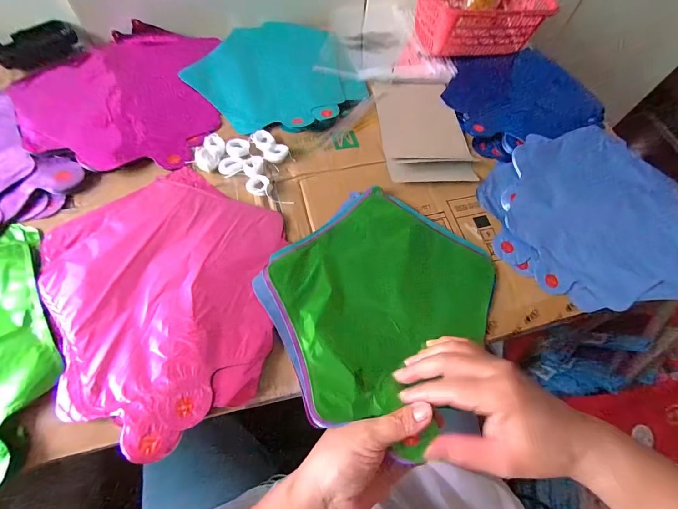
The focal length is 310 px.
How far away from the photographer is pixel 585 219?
1.302 feet

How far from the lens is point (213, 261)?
332 mm

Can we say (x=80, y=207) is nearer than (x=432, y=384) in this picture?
No

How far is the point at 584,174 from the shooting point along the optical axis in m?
0.426

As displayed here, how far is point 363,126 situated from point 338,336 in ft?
0.961

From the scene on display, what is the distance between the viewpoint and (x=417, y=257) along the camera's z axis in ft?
1.165

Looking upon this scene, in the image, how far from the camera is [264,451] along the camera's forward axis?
50.2 cm

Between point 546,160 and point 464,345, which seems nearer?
point 464,345

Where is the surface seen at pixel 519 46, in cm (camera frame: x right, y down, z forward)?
(31.0, -35.8, 54.1)

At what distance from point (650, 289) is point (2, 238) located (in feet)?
2.343

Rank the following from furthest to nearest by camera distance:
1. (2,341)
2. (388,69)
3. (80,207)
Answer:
1. (388,69)
2. (80,207)
3. (2,341)

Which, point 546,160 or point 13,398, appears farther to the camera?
point 546,160

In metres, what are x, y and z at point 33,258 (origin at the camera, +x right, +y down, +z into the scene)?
(-0.315, 0.004, 0.325)

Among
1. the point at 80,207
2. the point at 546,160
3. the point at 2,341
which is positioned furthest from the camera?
the point at 546,160

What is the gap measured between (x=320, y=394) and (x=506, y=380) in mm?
152

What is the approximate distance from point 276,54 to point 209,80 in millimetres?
115

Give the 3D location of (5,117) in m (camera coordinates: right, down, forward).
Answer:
(-0.434, -0.179, 0.410)

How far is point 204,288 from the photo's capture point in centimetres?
31.8

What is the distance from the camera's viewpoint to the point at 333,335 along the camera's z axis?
0.311 metres

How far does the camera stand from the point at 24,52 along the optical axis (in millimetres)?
478

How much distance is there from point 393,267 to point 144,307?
0.257 meters

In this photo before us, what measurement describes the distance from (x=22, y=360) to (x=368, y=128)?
1.468 feet

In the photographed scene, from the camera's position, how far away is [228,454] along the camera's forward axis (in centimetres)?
48.7
